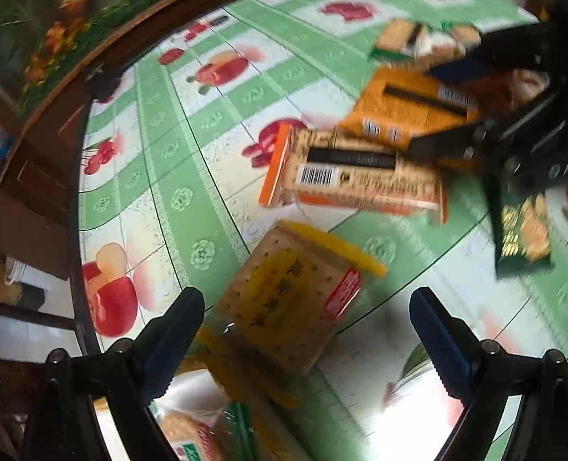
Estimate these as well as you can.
Based on this photo, what's the distance between the surface at [187, 152] and the surface at [328, 145], in centimeters?

Looks like 13.7 cm.

Give me the depth of the surface at [187, 152]. Report lengths in centimeters.

Close to 23.5 cm.

Estimate the depth separation of the surface at [257, 3] relative to the surface at [317, 209]. Report lengths in centimeters.

Looks like 17.3 cm.

Which object lies further away from the lens, the surface at [301, 33] or the surface at [302, 146]?

That would be the surface at [301, 33].

Which is further into the scene, the surface at [328, 145] or the surface at [412, 380]?

The surface at [328, 145], it's more distant.

